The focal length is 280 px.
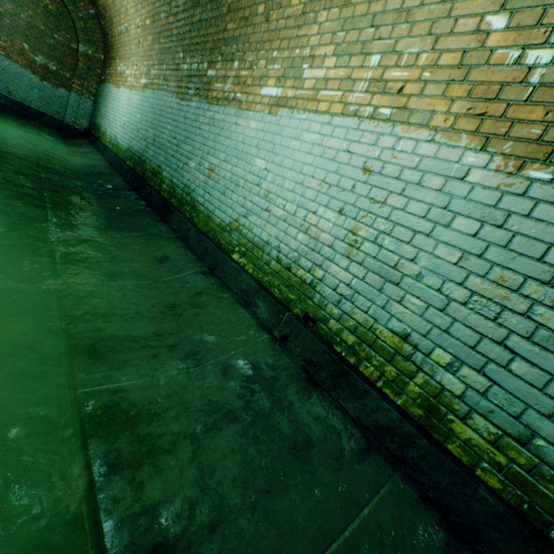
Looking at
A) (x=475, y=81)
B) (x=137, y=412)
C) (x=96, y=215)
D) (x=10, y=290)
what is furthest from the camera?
(x=96, y=215)

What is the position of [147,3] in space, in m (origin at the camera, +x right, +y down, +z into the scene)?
(-2.66, -5.61, 5.69)

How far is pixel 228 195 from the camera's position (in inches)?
134

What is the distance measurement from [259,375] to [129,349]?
94 cm

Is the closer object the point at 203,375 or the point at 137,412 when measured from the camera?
the point at 137,412

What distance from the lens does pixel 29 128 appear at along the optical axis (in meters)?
9.00

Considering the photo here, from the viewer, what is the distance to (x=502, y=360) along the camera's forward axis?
1.45m

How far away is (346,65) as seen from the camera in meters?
2.37

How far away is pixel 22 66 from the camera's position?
886cm

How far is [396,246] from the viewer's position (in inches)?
75.2

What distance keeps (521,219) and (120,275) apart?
3.16m

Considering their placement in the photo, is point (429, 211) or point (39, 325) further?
point (39, 325)

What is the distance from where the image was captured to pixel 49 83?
9.39 metres

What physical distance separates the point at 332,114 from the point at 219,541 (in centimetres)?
293

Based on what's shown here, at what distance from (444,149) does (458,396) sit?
150cm

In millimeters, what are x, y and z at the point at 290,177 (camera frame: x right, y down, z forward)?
(131, -966, 2699)

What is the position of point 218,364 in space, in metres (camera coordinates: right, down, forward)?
(-0.43, 0.65, 2.06)

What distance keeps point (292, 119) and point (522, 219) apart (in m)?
2.16

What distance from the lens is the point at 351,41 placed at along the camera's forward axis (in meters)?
2.33

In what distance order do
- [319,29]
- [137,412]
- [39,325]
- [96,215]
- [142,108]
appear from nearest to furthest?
[137,412] < [39,325] < [319,29] < [96,215] < [142,108]

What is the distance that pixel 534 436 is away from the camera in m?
1.33

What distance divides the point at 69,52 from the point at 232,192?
10940 mm

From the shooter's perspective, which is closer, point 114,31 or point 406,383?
point 406,383
